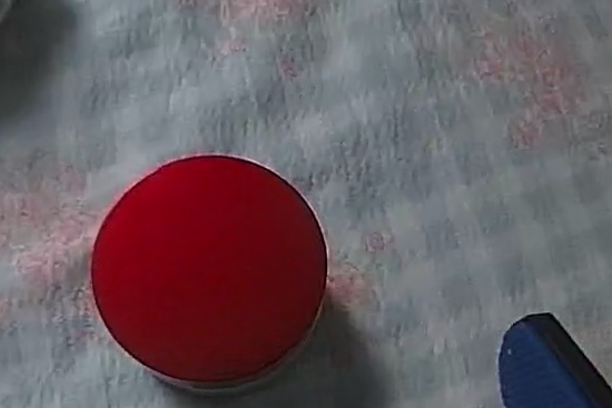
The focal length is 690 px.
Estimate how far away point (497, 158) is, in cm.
19.5
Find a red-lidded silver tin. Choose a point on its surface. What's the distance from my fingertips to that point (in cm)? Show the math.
Where the fingertips would meet: pixel (217, 317), depth ≈ 12.9 cm
Red-lidded silver tin: pixel (208, 271), depth ≈ 14.4 cm
Ahead = object depth - fingertip depth = 14.4 - 12.9 = 1.5 cm
Right of the fingertips ≈ -0.2 cm
Down from the fingertips ≈ -0.6 cm
Straight-line distance = sqrt(ahead^2 + right^2 + down^2) = sqrt(1.5^2 + (-0.2)^2 + (-0.6)^2) = 1.6 cm
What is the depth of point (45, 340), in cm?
17.7
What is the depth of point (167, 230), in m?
0.149
